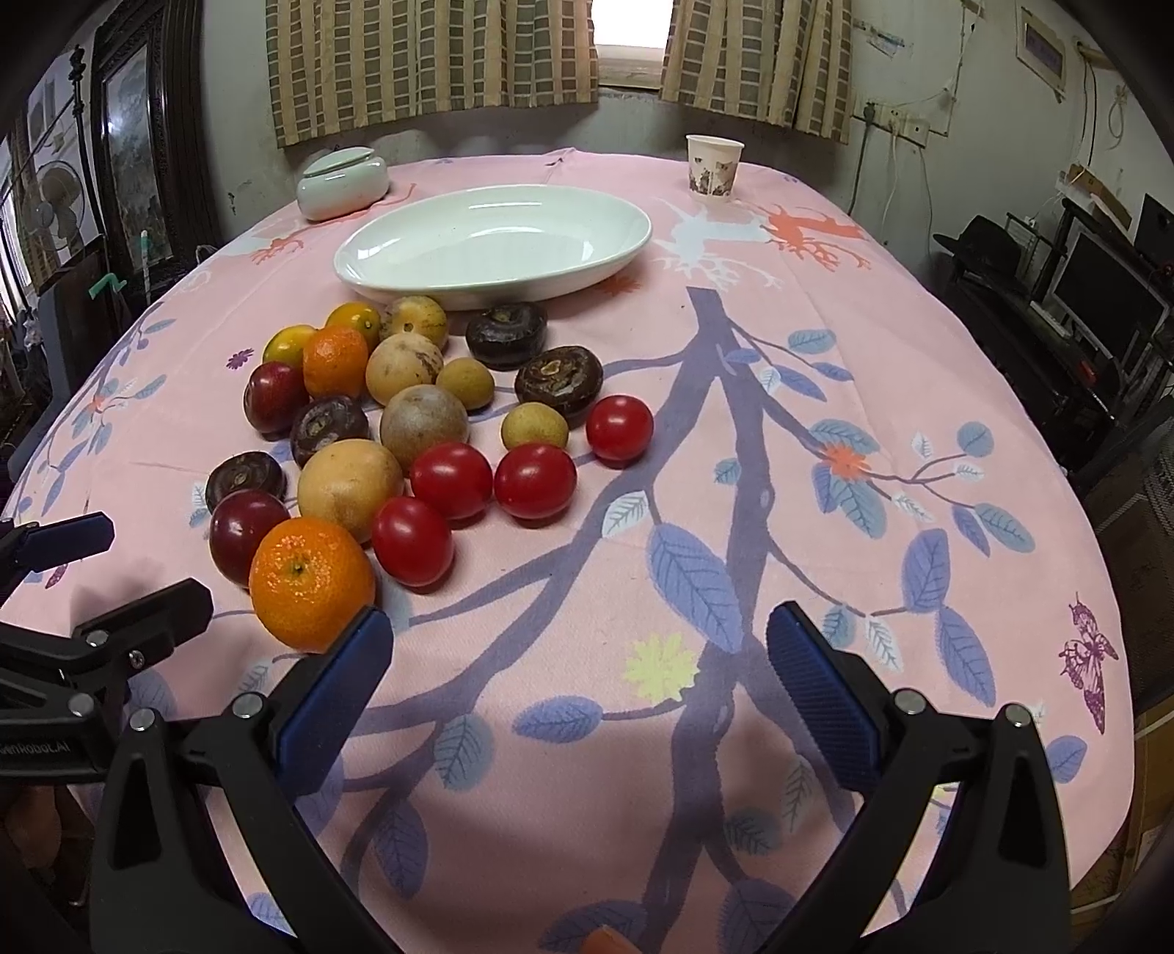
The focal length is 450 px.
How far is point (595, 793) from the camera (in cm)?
11.0
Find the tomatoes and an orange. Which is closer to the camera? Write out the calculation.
Tomatoes: pixel (534, 481), depth ≈ 16.4 cm
Orange: pixel (312, 582), depth ≈ 11.9 cm
Depths: 11.9 < 16.4
Closer to the camera: orange
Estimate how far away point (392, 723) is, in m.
0.12
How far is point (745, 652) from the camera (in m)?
0.14
